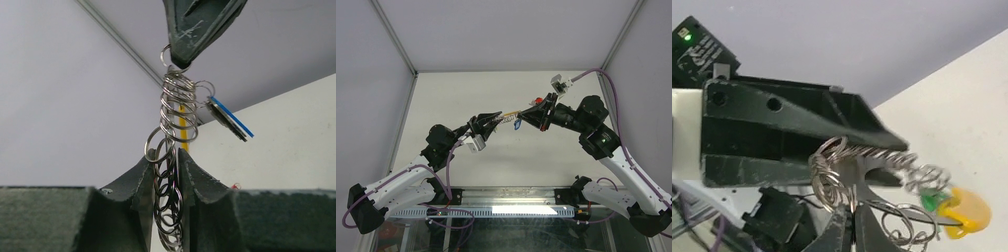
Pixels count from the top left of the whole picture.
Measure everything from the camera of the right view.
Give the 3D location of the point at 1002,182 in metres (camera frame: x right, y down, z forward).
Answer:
(0.249, 0.086, 0.571)

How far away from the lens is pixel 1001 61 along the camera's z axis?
0.767 metres

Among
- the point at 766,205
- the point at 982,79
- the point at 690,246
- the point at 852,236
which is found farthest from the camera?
the point at 690,246

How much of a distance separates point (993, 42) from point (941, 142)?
11.22 inches

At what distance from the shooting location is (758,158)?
239mm

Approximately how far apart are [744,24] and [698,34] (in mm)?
449

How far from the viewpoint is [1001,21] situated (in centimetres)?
89.1

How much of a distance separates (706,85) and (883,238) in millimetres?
166

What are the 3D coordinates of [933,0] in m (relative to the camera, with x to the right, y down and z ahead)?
(0.195, -0.259, 0.819)

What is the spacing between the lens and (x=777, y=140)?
0.801 feet

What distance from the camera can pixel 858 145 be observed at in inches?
8.18

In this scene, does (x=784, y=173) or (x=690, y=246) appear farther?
(x=690, y=246)

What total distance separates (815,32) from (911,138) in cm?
28.3

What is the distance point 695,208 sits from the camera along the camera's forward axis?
2.896ft

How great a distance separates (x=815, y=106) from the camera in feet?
0.859

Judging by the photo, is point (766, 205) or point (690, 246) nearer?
point (766, 205)

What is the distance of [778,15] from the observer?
74.8 cm
